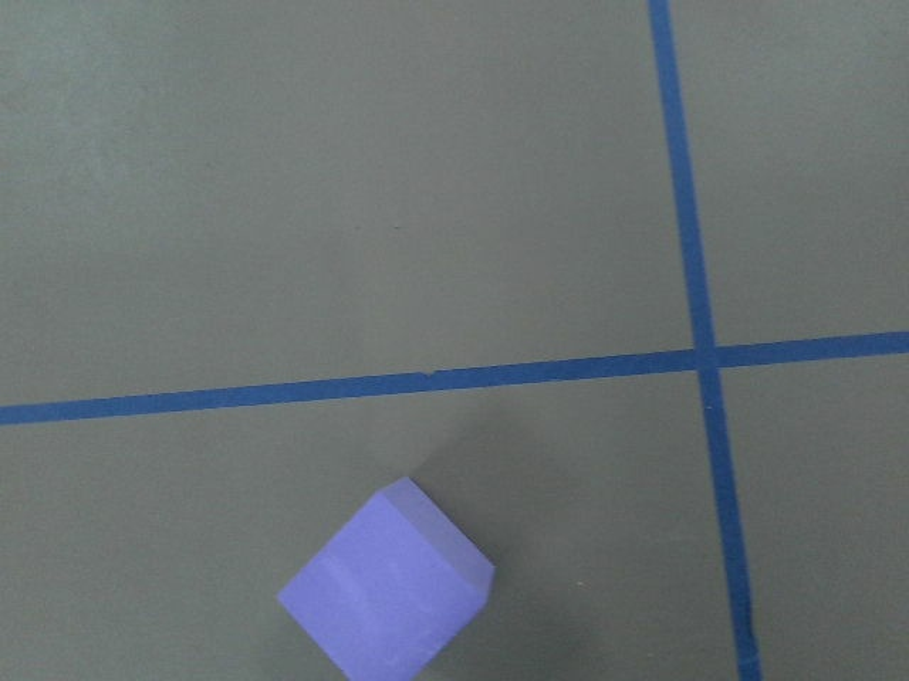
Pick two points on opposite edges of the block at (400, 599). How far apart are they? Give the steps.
Actual size ~ 5.9 cm
Opposite edges: (336, 535), (445, 643)
Size in the image = sqrt((445 - 336)**2 + (643 - 535)**2) = 153 px
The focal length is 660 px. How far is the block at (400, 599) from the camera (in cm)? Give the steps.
Distance = focal length * actual size / size in the image = 660 * 5.9 / 153 = 25.5 cm
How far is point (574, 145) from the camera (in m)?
0.33
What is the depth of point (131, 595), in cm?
33.6
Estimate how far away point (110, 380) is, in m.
0.35
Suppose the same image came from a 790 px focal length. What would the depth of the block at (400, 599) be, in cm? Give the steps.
Distance = focal length * actual size / size in the image = 790 * 5.9 / 153 = 30.5 cm
